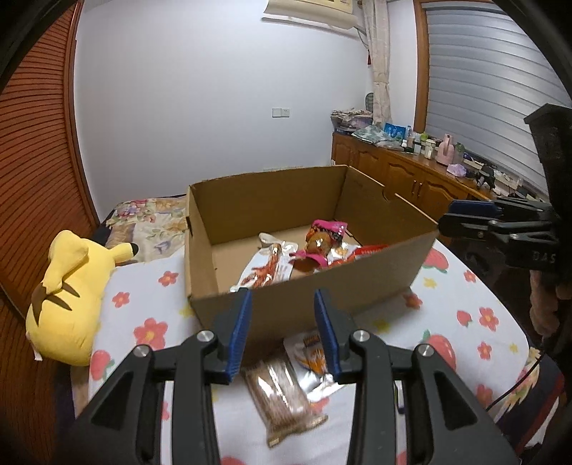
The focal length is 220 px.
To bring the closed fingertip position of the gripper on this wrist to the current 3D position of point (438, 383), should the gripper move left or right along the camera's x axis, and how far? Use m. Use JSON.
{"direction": "right", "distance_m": 0.055}

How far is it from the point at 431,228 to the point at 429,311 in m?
0.131

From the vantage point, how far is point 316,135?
2.093 metres

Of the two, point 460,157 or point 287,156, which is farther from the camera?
point 287,156

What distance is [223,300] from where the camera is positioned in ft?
0.526

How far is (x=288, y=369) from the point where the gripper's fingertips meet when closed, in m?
0.131

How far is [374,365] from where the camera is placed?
2.38 inches

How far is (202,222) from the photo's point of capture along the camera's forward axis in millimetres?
366

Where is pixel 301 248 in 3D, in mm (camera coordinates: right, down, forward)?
(31, 20, 398)

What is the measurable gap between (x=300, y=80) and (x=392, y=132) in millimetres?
995

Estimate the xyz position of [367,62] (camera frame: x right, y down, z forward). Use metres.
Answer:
(0.926, -1.944, 1.738)

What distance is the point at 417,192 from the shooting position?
4.344ft

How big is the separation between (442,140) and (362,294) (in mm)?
1881

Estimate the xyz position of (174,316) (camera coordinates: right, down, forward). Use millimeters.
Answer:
(-156, 113, 270)

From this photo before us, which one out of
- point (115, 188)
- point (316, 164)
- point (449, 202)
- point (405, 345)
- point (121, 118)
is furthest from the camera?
point (316, 164)

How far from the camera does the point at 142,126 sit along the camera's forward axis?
1.431 meters

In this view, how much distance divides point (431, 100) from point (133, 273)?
2.242 m

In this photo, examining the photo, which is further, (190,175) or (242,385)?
(190,175)

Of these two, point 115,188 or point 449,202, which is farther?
point 115,188

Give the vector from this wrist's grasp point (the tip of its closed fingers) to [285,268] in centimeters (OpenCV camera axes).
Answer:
(0.3, 1.5, 21.2)

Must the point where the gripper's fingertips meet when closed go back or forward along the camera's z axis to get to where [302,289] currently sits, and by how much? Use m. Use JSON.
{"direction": "forward", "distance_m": 0.056}

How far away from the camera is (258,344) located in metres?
0.226

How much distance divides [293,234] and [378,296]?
0.695 ft

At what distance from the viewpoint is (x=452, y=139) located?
3.795 ft

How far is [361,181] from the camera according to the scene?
385 mm

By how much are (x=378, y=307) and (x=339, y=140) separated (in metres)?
2.120

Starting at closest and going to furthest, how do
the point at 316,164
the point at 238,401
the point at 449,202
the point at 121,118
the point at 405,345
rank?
the point at 238,401 → the point at 405,345 → the point at 449,202 → the point at 121,118 → the point at 316,164
